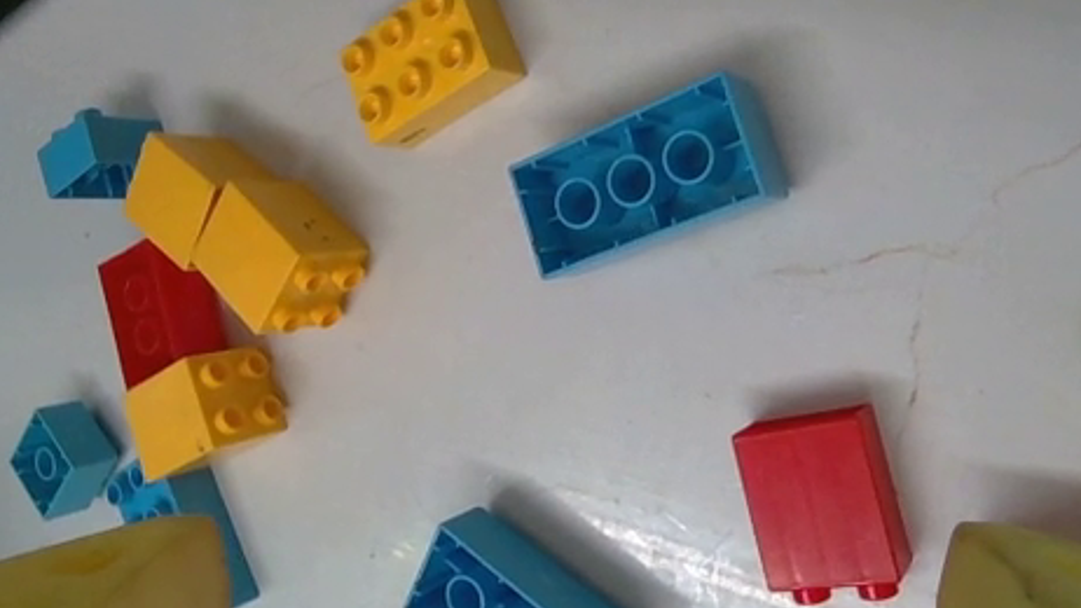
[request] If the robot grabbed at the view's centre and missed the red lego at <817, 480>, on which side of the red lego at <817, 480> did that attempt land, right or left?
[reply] Left.
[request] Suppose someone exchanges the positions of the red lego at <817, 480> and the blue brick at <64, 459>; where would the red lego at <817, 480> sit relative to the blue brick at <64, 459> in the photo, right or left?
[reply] Left.
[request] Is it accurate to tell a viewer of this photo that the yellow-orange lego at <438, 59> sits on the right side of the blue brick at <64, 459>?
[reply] Yes.
